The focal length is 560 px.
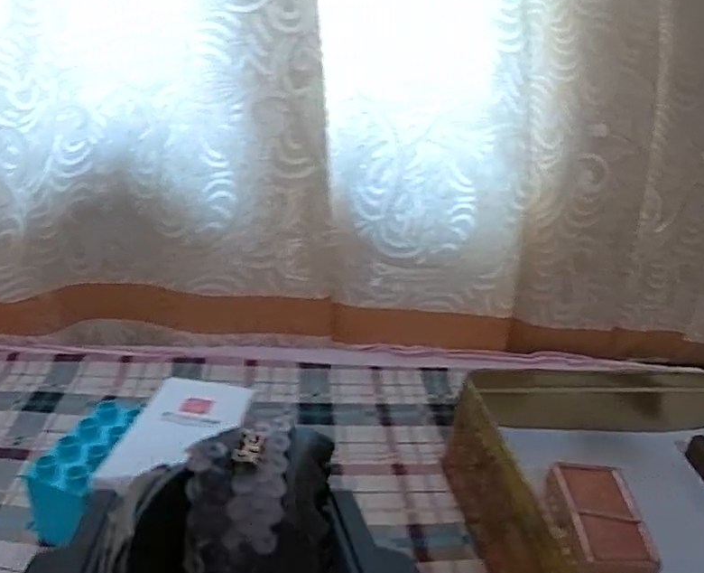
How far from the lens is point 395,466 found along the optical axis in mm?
285

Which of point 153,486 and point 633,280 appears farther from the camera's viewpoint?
point 633,280

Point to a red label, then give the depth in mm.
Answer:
(197,407), 213 mm

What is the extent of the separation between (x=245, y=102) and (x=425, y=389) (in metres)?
0.219

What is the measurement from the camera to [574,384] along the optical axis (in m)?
0.310

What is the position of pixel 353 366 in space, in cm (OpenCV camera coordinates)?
(0.1, 5.5, 38.1)

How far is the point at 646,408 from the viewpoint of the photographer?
0.329m

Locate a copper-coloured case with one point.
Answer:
[604,535]

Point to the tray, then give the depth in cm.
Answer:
(500, 472), 21.9 cm

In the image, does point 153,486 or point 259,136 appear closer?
point 153,486

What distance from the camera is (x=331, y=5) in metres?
0.325

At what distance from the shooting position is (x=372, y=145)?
363 millimetres

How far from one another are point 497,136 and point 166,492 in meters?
0.335

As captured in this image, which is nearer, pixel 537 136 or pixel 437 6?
pixel 437 6

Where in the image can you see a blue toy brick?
(80, 472)

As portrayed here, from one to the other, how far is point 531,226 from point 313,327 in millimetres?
185

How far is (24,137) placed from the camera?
31.8 cm

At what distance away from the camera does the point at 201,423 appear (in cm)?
20.3

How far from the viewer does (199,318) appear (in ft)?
1.289

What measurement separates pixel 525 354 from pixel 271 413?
22.5 cm

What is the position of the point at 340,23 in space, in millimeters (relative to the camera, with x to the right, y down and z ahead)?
(1, -170, 331)
